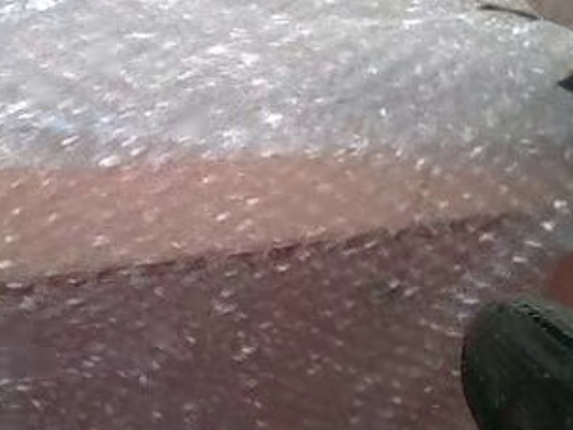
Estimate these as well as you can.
Of the two, the spot at (481, 344) and the spot at (457, 36), the one nearest the camera is the spot at (481, 344).
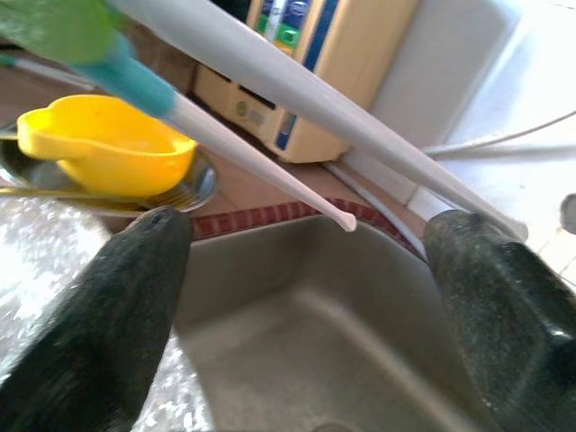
Of the two, the spot at (74, 142) and the spot at (255, 400), the one nearest the camera is the spot at (74, 142).
